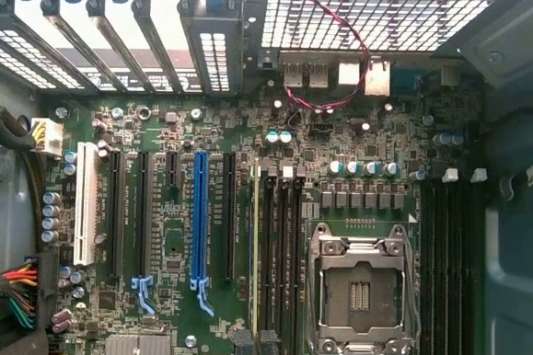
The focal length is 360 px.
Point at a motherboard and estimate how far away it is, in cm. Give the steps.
Location: (214, 218)
Endpoints: (49, 248), (473, 248)
Size in pixels = 473 − 49 = 424 px
Physical size ≈ 30.9 cm
Distance from the camera = focal length × physical size / size in pixels = 360 × 30.9 / 424 = 26.2 cm
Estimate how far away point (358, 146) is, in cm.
26.6
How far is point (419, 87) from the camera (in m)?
0.27
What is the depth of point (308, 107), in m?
0.26
